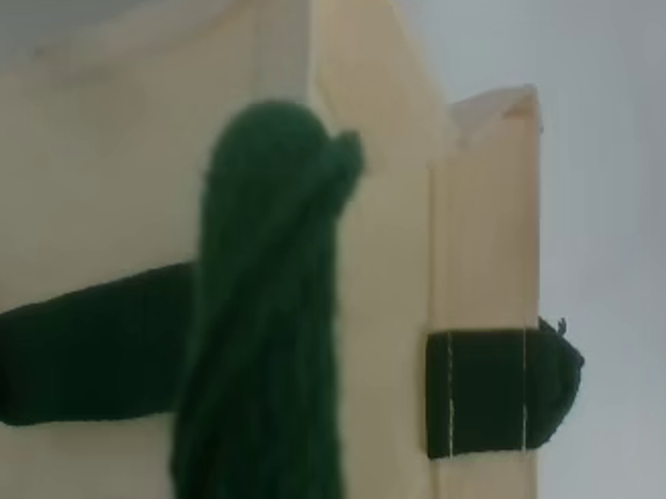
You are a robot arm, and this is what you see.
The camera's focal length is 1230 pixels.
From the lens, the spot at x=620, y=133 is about 23 inches away.
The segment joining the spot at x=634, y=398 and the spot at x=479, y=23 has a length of 7 inches.
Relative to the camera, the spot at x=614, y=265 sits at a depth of 22 inches.
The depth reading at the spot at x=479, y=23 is 23 inches.
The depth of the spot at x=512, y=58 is 23 inches.
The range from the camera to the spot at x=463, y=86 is 22 inches.
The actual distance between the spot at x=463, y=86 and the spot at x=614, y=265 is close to 4 inches.
